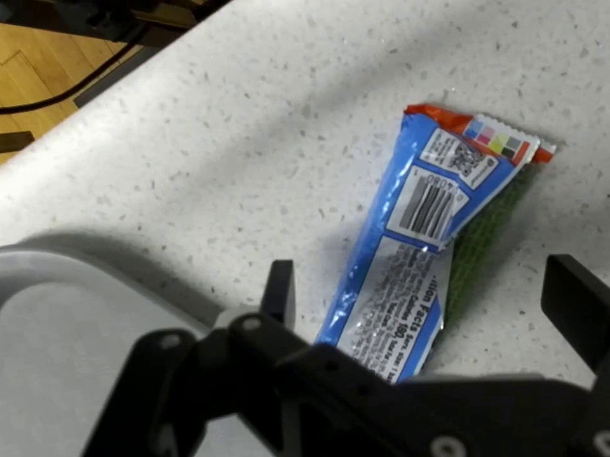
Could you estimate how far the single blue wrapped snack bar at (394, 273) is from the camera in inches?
6.4 inches

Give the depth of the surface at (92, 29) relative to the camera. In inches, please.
11.9 inches

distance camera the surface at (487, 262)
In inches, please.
6.9 inches

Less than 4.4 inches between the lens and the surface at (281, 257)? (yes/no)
no

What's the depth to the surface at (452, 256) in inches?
6.2 inches

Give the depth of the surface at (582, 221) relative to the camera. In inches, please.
6.5 inches

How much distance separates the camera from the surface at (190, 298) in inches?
7.7 inches

